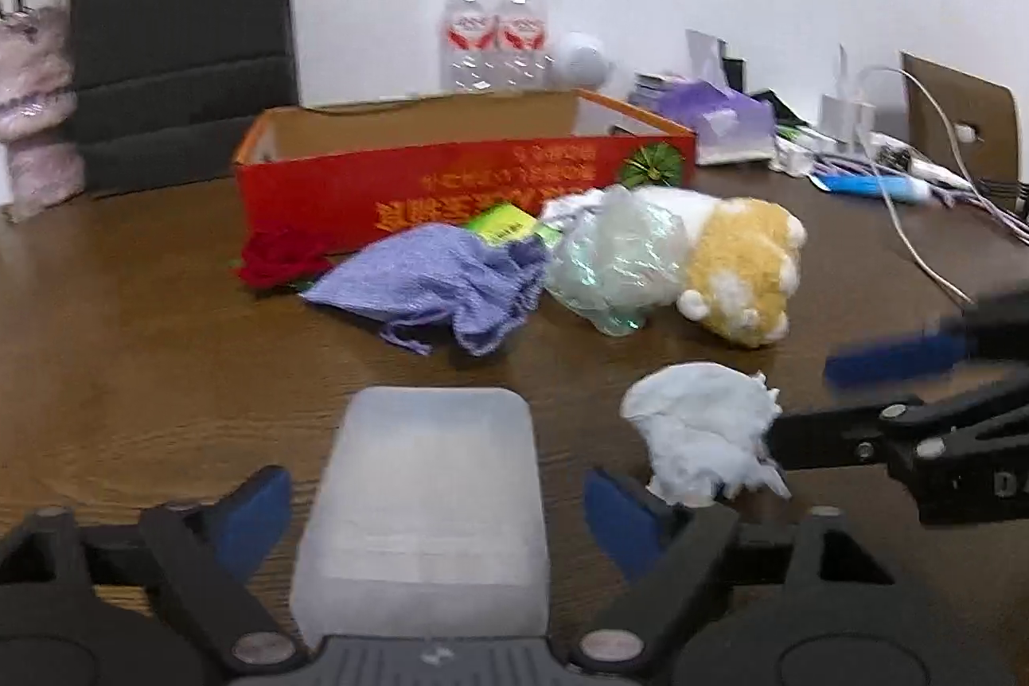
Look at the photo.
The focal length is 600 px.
Please work out how wide the iridescent plastic bag at (622,259) is.
(1) 104 millimeters
(2) 37 millimeters
(3) 22 millimeters
(4) 62 millimeters
Answer: 4
which one is more distant the red cardboard box at (352,173) or the iridescent plastic bag at (622,259)
(1) the iridescent plastic bag
(2) the red cardboard box
Answer: 2
Depth to the purple drawstring pouch at (432,274), please.
(1) 1929 millimeters
(2) 994 millimeters
(3) 512 millimeters
(4) 264 millimeters
Answer: 4
